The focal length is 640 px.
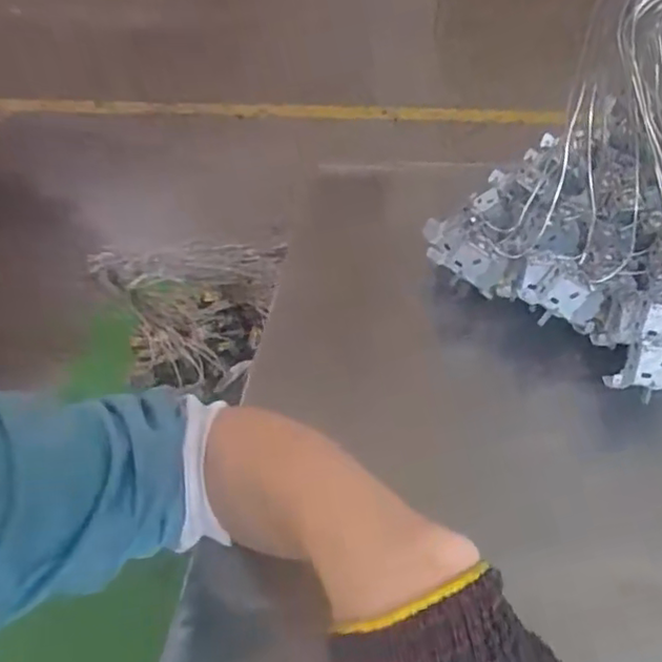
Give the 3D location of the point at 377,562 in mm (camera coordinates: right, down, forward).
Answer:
(21, 89, 245)

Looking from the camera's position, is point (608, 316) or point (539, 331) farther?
point (539, 331)

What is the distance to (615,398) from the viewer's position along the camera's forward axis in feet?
1.689

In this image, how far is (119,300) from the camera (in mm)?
1387

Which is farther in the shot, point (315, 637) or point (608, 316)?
point (608, 316)

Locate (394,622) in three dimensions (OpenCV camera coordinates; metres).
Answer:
(0.024, 0.099, 0.217)

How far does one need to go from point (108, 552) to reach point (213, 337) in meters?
1.111

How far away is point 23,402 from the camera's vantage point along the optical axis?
13.08 inches

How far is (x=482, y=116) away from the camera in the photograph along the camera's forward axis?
2157 millimetres

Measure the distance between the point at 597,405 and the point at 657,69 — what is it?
27.1 centimetres

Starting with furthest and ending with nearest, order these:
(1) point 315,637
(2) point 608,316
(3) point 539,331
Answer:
(3) point 539,331 → (2) point 608,316 → (1) point 315,637

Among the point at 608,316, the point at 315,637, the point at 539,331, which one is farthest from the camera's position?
the point at 539,331

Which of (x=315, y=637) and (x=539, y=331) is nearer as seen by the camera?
(x=315, y=637)

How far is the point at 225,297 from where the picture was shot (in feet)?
4.852

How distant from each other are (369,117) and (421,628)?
211.7cm

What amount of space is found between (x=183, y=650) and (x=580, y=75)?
0.477 m

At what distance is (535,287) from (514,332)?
7.8 cm

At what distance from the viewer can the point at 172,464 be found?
35.6 cm

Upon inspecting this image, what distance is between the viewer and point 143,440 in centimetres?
34.3

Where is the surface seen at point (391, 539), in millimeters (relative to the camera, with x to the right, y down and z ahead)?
(27, 83, 254)

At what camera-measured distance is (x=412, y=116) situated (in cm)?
212.4

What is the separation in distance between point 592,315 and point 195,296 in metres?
1.126

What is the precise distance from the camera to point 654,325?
17.00 inches
